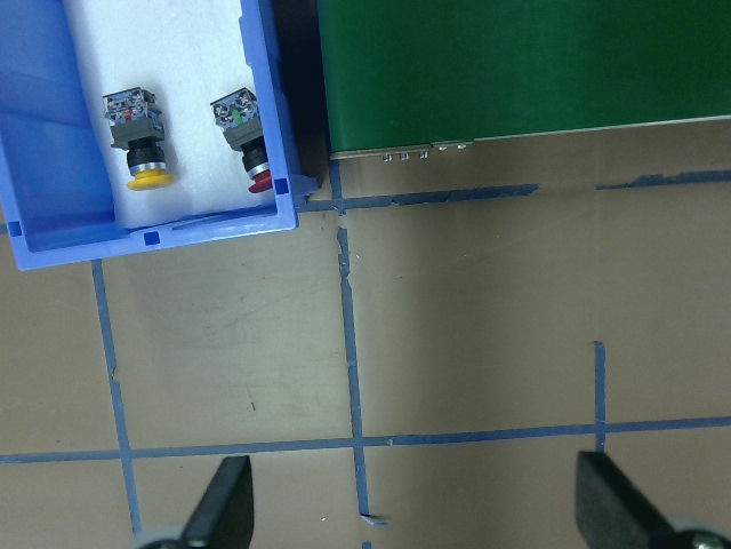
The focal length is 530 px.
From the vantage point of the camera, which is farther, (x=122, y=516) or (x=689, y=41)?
(x=122, y=516)

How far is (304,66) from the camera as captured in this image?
0.473 metres

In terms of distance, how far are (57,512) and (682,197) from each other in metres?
0.699

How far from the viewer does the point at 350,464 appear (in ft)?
1.763

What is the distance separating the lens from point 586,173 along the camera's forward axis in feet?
1.580

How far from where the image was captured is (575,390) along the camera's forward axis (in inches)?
20.32

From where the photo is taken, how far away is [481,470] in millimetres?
534

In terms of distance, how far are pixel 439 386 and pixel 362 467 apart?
115 millimetres

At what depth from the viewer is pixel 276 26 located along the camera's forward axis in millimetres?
466

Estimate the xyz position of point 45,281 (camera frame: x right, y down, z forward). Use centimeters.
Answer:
(-31.5, 0.5, 51.6)

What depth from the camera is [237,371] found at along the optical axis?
0.525m

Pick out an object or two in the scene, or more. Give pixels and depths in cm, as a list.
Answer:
- red button (246, 137): 42.9 cm
- yellow button (135, 137): 43.4 cm
- blue bin (150, 238): 37.0 cm

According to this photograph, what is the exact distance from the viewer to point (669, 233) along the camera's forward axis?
488 mm

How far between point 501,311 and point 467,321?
34 mm

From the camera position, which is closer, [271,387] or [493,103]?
[493,103]

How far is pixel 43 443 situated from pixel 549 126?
571 mm

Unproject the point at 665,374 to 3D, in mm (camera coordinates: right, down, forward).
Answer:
(286, 94, 511)

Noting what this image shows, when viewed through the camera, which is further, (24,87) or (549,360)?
(549,360)
